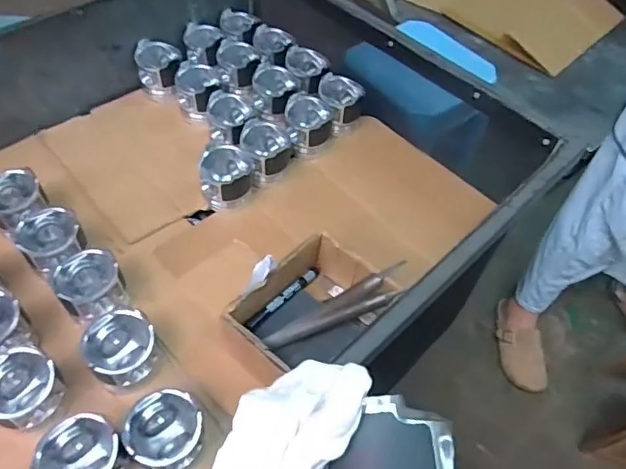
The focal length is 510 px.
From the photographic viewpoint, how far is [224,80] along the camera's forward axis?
934 mm

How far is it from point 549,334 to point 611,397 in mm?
237

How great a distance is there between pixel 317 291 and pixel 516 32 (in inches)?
51.36

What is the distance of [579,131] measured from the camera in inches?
55.70

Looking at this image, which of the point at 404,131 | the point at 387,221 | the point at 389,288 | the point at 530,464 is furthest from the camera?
the point at 404,131

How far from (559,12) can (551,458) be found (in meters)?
1.38

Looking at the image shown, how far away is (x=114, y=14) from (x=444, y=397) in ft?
3.16

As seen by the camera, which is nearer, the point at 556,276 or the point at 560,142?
the point at 560,142

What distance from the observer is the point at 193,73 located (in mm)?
898

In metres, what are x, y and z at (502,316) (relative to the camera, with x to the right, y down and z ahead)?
(0.473, 0.203, 1.270)

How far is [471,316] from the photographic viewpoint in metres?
1.24

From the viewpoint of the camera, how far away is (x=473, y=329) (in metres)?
1.23

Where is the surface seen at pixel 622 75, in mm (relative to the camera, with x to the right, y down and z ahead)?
(924, -474, 1521)

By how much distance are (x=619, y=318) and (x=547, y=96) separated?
2.161 ft

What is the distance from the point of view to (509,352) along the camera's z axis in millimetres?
1222

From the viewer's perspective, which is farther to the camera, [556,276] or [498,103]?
[556,276]

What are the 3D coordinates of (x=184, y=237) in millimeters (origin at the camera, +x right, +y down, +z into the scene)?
(-198, 5, 786)

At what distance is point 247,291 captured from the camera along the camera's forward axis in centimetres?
64.3

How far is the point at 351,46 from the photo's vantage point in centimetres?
108.2

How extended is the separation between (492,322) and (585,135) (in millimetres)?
595

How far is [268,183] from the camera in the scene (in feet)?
2.83

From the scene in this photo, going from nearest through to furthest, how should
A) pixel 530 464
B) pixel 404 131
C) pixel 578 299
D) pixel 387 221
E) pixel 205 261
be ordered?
pixel 205 261 < pixel 387 221 < pixel 530 464 < pixel 404 131 < pixel 578 299

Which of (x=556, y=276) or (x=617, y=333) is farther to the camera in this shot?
(x=617, y=333)
